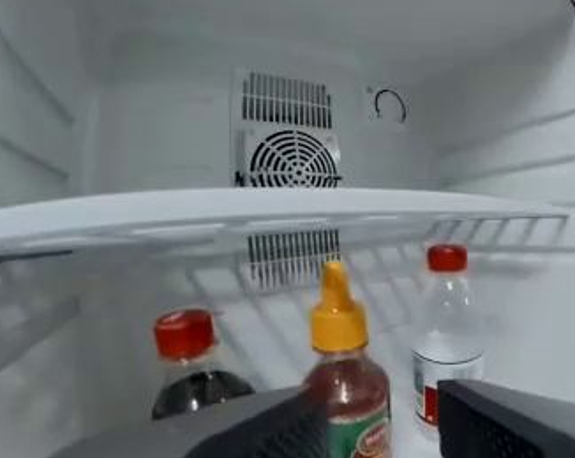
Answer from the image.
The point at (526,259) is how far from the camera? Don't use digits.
eighteen centimetres
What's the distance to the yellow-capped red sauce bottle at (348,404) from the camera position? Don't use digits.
twelve centimetres
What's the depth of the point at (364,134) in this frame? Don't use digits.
twenty-seven centimetres
